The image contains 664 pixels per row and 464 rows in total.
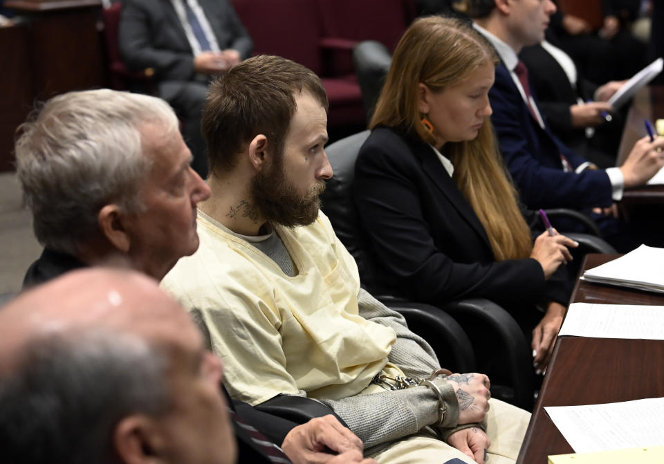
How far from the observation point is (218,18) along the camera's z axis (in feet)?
30.3

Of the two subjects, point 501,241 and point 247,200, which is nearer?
point 247,200

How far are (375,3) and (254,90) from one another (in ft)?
25.6

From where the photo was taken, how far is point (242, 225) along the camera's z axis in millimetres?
3354

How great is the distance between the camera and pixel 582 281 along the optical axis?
160 inches

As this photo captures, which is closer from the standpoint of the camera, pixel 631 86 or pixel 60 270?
pixel 60 270

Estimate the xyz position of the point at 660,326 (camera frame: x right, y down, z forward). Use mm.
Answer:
(686, 198, 3502)

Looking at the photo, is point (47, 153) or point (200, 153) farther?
point (200, 153)

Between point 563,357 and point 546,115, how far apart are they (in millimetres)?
4049

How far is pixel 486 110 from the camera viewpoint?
15.0 feet

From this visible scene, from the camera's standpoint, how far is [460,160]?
4766 millimetres

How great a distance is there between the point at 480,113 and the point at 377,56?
155cm

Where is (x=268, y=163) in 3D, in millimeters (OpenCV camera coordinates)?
(-126, -137, 3354)

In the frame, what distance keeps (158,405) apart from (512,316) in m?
3.46

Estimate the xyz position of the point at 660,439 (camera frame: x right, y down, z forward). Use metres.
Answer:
(0.52, 0.33, 2.67)

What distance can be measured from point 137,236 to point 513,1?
3676 millimetres

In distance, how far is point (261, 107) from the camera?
3322mm

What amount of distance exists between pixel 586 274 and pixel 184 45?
515cm

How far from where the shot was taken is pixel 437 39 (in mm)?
4406

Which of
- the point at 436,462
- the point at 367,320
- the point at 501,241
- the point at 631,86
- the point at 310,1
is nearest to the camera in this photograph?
the point at 436,462

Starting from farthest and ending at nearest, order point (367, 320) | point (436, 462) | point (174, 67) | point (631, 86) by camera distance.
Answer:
point (174, 67), point (631, 86), point (367, 320), point (436, 462)

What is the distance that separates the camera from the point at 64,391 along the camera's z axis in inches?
53.1

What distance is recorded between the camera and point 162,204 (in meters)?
2.51
